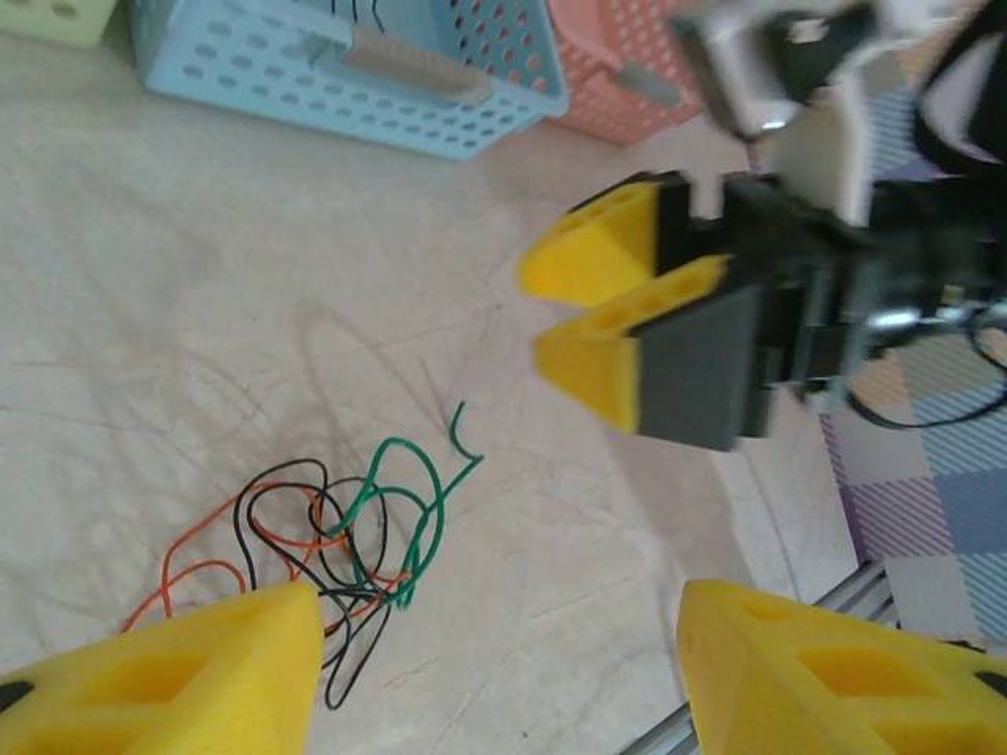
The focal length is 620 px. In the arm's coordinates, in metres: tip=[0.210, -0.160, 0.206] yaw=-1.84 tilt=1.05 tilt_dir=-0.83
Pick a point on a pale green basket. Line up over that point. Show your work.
Pale green basket: pixel (68, 22)
Spot straight below the gripper: (145, 616)
Offset right in the picture: about -0.073 m
Offset up in the picture: about 0.217 m
Picture right, in the arm's axes = (cos(yaw), sin(yaw)) = (cos(-1.84), sin(-1.84)) = (-0.266, -0.964)
Picture up, in the arm's axes = (-sin(yaw), cos(yaw)) = (0.964, -0.266)
Move = offset right * picture right + offset up * picture up = -0.073 * (-0.266, -0.964) + 0.217 * (0.964, -0.266) = (0.229, 0.013) m
Target = tip + move = (0.210, -0.160) + (0.229, 0.013) = (0.439, -0.147) m
Distance to move = sqrt(0.229^2 + 0.013^2) = 0.229 m
Already lined up (within 0.02 m)? 0.229 >= 0.02, so no
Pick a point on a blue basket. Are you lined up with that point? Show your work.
Blue basket: pixel (438, 77)
Spot straight below the gripper: (145, 616)
Offset right in the picture: about 0.057 m
Offset up in the picture: about 0.227 m
Picture right, in the arm's axes = (cos(yaw), sin(yaw)) = (cos(-1.84), sin(-1.84)) = (-0.266, -0.964)
Picture up, in the arm's axes = (-sin(yaw), cos(yaw)) = (0.964, -0.266)
Move = offset right * picture right + offset up * picture up = 0.057 * (-0.266, -0.964) + 0.227 * (0.964, -0.266) = (0.204, -0.115) m
Target = tip + move = (0.210, -0.160) + (0.204, -0.115) = (0.414, -0.275) m
Distance to move = sqrt(0.204^2 + (-0.115)^2) = 0.234 m
Lined up (within 0.02 m)? 0.234 >= 0.02, so no
